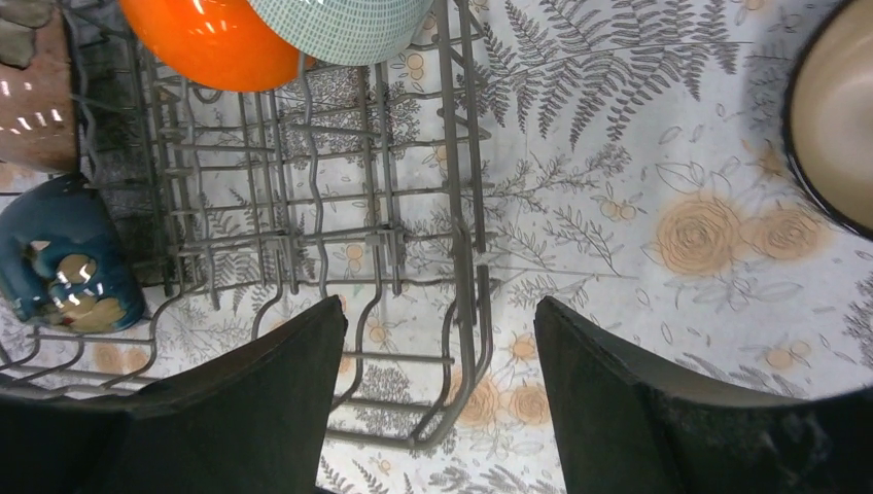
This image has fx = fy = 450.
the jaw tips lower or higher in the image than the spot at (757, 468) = higher
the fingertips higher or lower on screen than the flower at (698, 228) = lower
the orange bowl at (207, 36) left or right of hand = left
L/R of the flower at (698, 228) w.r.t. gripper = right
